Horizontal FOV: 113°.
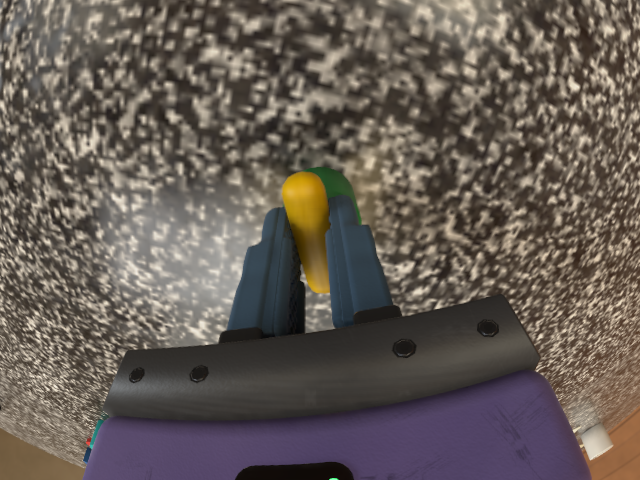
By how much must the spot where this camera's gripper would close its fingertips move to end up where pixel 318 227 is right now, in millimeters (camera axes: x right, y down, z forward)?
(2, 1, -19)

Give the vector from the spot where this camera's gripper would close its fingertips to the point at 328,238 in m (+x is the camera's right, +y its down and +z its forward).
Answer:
(0.006, 0.006, -0.036)

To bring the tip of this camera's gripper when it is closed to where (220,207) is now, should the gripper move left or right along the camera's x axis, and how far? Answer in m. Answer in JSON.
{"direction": "left", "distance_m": 0.055}

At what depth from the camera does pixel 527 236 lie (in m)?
0.203

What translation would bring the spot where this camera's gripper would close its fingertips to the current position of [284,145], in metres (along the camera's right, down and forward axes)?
(-0.016, -0.044, 0.012)

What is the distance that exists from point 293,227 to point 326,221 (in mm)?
14

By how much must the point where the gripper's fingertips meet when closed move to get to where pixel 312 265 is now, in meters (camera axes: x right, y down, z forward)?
(0.000, 0.017, -0.009)

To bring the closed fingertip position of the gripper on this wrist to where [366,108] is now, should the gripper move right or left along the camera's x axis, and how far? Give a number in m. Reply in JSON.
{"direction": "right", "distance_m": 0.027}

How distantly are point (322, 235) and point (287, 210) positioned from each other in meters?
0.018

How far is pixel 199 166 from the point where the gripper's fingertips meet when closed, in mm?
74

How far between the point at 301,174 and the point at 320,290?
0.184ft

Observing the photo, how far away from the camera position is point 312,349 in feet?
0.209

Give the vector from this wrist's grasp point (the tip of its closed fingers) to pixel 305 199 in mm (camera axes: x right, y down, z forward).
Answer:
(-3, -10, -27)

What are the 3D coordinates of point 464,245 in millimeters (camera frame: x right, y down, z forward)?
(97, 4, 205)

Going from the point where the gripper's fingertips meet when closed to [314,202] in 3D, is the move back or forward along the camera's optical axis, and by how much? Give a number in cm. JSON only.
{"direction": "back", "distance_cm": 2.5}

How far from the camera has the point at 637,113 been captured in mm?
147

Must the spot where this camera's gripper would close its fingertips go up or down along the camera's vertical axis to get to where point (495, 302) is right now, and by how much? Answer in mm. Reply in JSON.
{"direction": "down", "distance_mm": 20}

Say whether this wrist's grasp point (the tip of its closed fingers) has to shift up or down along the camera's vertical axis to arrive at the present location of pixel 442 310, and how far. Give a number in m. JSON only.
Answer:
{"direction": "down", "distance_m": 0.021}

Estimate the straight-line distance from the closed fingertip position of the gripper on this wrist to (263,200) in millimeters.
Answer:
44

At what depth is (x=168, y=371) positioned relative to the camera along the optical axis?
0.064 metres
